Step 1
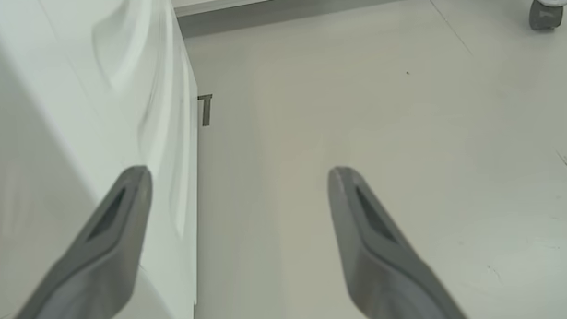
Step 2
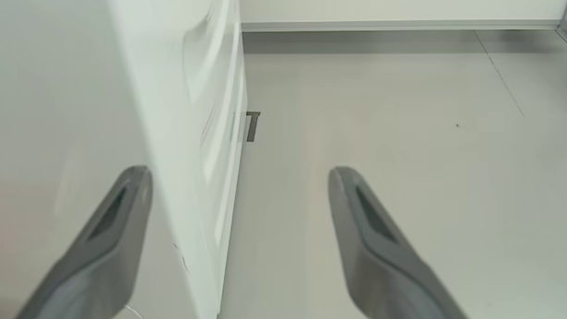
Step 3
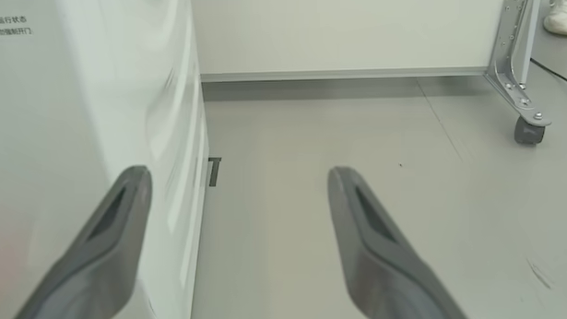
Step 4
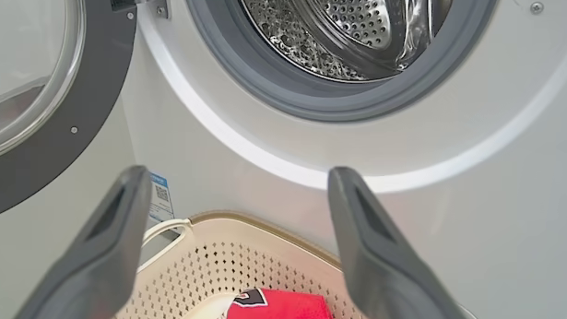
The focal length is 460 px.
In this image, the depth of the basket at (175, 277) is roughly 59.6 cm.
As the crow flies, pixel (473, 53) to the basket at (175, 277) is 43.9 cm.
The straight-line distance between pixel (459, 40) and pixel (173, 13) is 32.0 cm.
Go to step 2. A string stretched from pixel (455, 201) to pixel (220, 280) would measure 34.2 cm.
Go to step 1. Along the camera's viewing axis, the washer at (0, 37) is 19.5 cm out.
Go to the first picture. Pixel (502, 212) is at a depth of 54.6 cm.
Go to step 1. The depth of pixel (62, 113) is 24.4 cm.
